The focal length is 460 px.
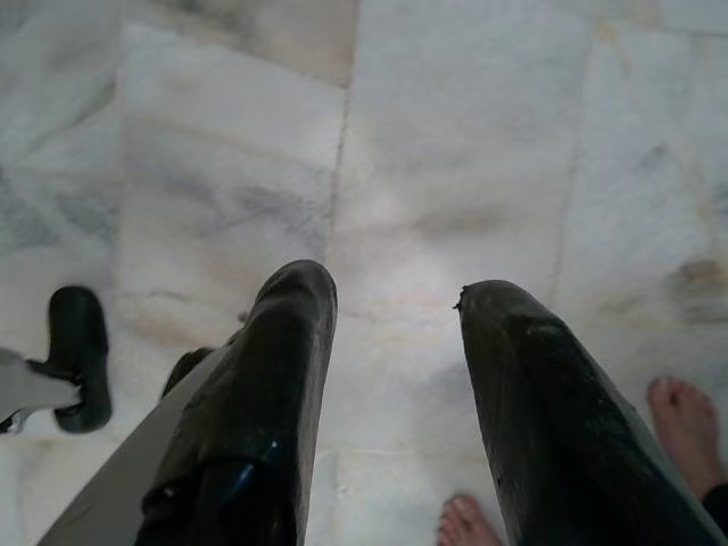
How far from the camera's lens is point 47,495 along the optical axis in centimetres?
64.3

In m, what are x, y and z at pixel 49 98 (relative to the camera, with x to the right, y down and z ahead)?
(-0.424, -0.233, 0.615)

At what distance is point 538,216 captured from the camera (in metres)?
0.66

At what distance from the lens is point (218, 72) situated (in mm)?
622

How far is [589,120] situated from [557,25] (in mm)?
140

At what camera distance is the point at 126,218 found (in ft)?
2.05

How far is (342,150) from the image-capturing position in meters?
0.64

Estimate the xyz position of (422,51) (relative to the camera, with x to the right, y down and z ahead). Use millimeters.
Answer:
(81, -305, 637)

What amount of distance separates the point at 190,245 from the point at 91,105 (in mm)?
230

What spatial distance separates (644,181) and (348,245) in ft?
1.44

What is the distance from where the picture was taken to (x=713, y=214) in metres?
0.66

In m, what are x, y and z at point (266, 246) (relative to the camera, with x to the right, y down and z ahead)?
(-0.135, -0.034, 0.635)

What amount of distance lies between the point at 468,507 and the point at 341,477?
185 millimetres

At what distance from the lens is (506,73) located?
2.114 ft

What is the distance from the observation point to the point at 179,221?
62.9 cm

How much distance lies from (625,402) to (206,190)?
0.63 m

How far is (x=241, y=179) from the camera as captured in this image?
63.0 cm

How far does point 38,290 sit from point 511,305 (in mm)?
724
